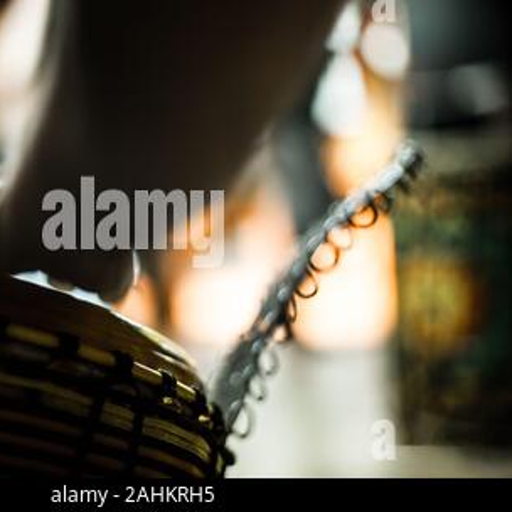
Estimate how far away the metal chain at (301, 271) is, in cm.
108.3
